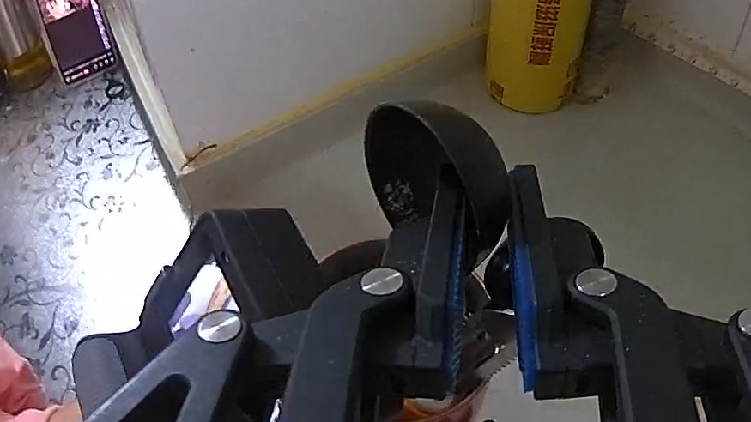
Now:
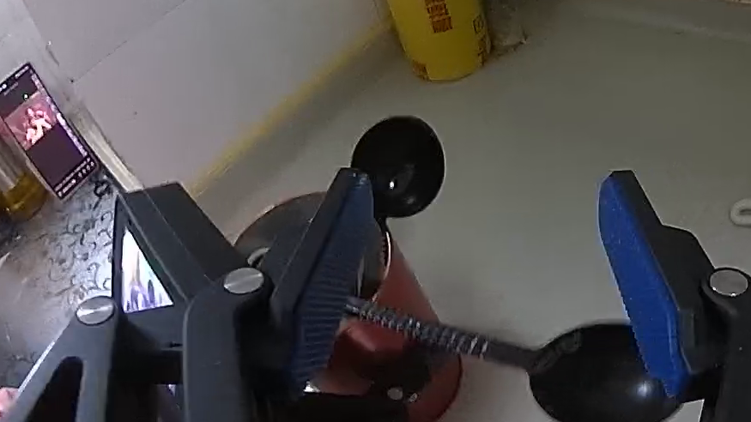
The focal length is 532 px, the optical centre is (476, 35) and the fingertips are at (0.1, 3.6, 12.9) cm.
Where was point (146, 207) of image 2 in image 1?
[240, 225]
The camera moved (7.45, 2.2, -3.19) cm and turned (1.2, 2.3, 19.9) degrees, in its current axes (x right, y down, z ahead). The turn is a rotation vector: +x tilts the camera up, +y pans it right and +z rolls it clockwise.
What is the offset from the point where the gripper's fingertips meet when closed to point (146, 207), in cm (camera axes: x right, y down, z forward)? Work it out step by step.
Match in image 1: (240, 225)
Lens distortion: too large to triangulate
Estimated depth ≈ 16.4 cm
Right of the camera ≈ -12.4 cm
Down from the camera ≈ 6.5 cm
Offset = (right, down, depth) − fingertips = (-12.4, 6.5, 16.4) − (0.1, 3.6, 12.9) = (-12.5, 2.9, 3.5) cm
Between the fingers? no
